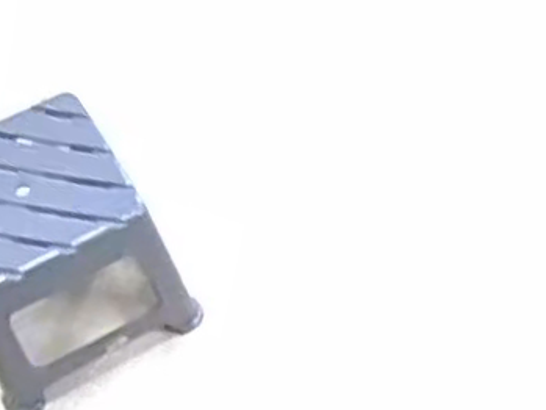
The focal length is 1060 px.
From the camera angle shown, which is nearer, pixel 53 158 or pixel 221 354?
pixel 53 158

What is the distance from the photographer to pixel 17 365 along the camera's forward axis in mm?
1374

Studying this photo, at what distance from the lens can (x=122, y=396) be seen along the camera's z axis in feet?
4.854

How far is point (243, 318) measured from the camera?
1.593 m

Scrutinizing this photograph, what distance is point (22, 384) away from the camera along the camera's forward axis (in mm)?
1391

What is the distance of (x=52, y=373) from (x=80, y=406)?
2.97 inches

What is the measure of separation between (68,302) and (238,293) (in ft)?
0.869

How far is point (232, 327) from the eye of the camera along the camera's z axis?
1.570 m

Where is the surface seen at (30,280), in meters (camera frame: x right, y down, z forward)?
(-0.286, 0.090, 1.276)

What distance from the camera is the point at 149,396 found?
1.492 metres

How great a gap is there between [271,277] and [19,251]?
446 mm

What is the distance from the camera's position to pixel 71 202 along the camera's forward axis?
1.312 m

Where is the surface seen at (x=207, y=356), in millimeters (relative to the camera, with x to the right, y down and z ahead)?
(-97, 223, 1569)

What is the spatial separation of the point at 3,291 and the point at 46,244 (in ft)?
0.237

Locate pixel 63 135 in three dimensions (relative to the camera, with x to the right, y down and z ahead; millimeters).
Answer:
(-263, -87, 1360)

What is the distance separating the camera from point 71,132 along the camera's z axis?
4.461ft

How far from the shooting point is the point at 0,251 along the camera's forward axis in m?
1.276

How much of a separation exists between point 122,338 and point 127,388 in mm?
87

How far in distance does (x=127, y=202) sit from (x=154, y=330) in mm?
245
